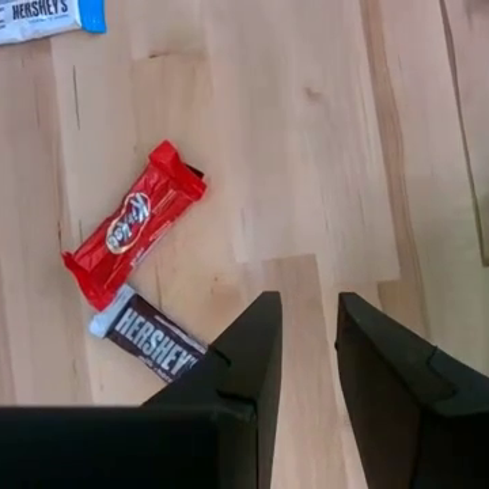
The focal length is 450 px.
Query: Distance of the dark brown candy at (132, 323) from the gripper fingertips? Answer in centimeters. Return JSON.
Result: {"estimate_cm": 15.7}
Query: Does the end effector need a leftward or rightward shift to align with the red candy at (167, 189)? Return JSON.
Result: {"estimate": "left"}
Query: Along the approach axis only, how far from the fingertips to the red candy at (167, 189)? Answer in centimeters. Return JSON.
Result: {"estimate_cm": 13.4}
